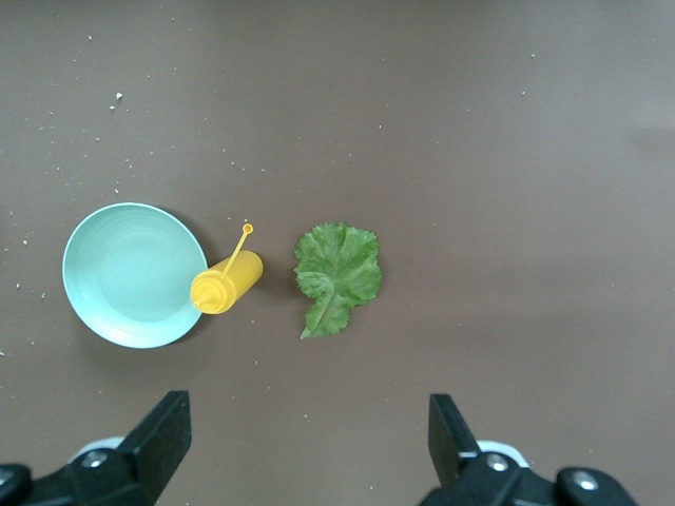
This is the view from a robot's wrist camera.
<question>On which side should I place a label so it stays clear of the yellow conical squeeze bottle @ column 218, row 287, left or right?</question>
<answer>right</answer>
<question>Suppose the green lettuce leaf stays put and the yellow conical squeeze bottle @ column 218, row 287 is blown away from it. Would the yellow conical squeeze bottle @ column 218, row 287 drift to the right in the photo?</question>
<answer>no</answer>
